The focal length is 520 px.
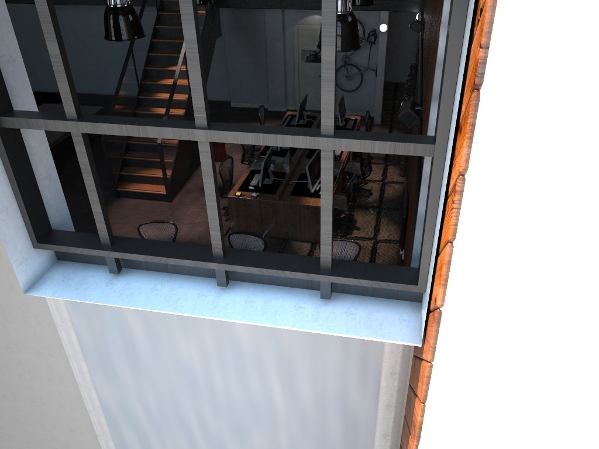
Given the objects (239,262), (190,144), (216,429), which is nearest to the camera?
(239,262)

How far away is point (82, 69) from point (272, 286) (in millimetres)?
14759

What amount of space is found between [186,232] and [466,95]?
7913 millimetres

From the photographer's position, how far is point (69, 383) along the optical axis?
455 centimetres

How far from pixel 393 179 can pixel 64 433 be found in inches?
308

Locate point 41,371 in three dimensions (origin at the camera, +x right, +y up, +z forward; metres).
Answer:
(-2.26, -1.29, 4.54)

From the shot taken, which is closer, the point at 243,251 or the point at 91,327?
the point at 243,251

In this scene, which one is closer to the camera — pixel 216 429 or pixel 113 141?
pixel 216 429

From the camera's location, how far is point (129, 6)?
5.49 meters

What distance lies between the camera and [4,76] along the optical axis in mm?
2801

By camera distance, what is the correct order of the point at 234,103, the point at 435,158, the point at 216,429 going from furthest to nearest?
the point at 234,103
the point at 216,429
the point at 435,158

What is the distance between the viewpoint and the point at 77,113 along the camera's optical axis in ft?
8.70

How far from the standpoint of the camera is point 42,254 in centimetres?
325

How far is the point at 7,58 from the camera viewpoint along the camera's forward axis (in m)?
2.81

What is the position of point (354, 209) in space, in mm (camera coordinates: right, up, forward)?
(957, 261, 9079)

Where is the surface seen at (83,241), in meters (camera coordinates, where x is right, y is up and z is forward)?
(-1.30, -0.10, 3.14)

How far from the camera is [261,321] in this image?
287 centimetres

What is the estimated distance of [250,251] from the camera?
302cm

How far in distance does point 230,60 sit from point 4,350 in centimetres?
1107

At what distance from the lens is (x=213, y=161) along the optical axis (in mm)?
2666

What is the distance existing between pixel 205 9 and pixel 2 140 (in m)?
9.32

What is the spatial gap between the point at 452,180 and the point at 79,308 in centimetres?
309
